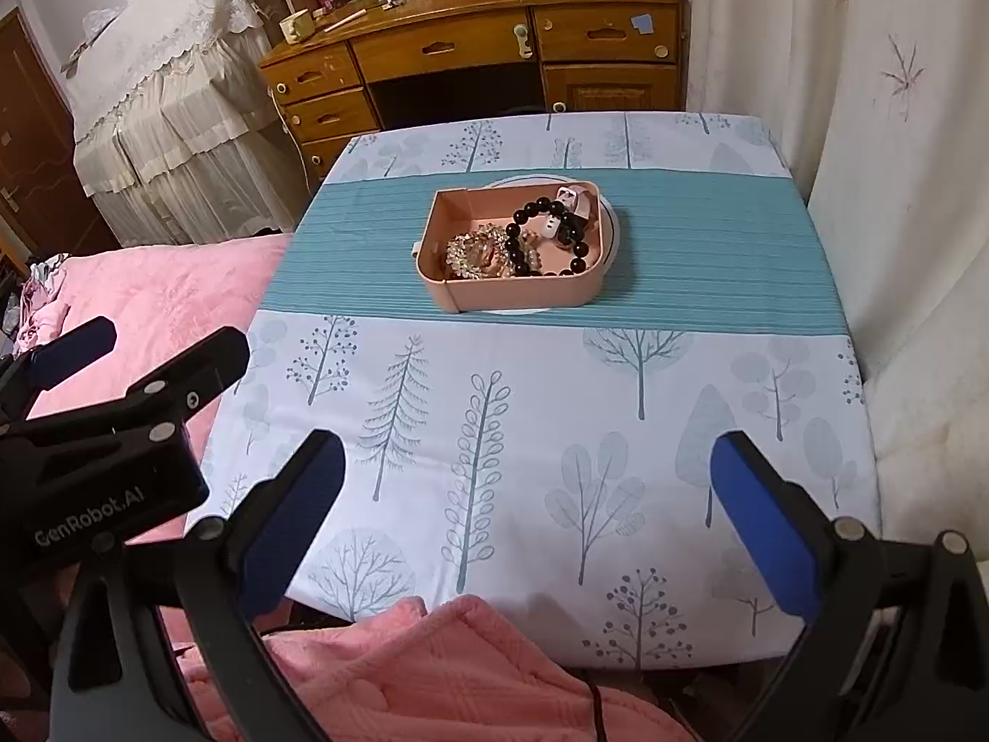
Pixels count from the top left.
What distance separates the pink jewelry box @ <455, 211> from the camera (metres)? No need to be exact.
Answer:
I'd say 0.48 metres.
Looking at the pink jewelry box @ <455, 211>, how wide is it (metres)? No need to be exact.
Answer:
Around 0.19 metres, I'd say.
